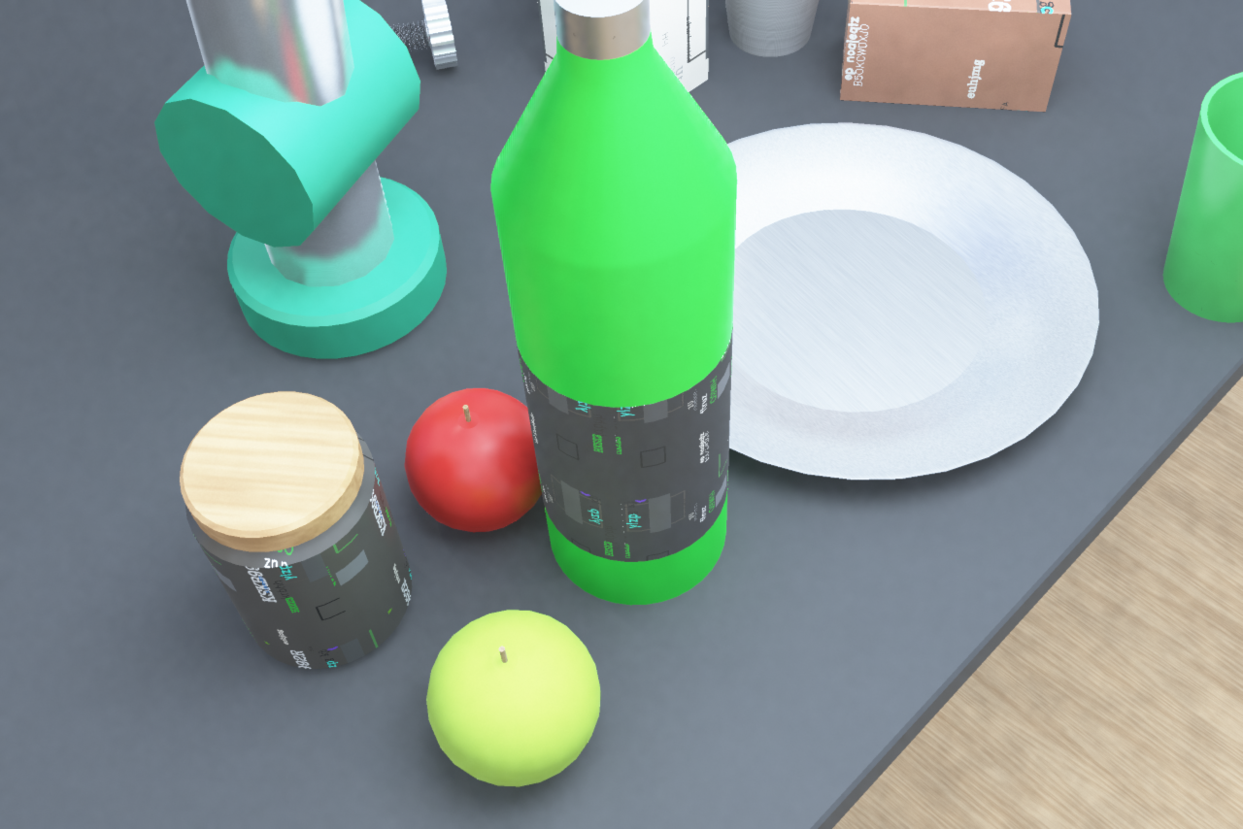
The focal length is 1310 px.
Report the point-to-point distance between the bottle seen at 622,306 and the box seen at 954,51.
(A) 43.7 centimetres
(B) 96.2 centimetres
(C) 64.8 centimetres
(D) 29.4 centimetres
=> A
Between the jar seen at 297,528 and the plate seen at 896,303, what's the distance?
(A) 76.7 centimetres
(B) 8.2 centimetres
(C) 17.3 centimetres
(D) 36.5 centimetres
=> D
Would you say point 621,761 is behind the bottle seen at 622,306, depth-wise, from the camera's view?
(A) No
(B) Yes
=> B
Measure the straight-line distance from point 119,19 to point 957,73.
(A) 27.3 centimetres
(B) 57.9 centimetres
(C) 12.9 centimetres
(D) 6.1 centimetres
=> B
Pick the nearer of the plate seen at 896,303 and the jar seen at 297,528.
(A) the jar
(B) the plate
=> A
